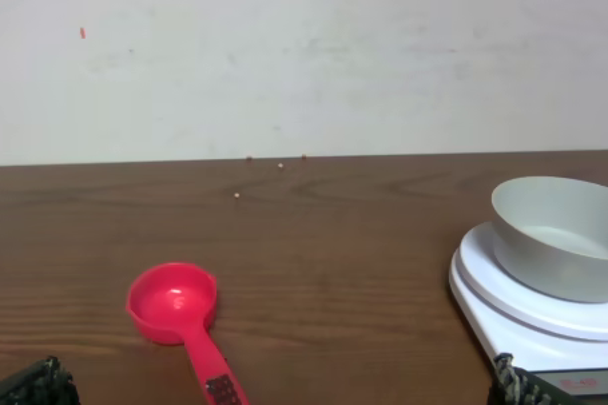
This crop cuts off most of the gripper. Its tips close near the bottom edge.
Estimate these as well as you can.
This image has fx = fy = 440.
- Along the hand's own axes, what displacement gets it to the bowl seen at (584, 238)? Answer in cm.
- right: 24.7 cm, then down: 8.5 cm, then forward: 24.7 cm
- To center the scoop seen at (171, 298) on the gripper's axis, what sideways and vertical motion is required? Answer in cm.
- left: 8.9 cm, then down: 12.3 cm
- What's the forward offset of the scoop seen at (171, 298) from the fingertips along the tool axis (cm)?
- ~21.6 cm
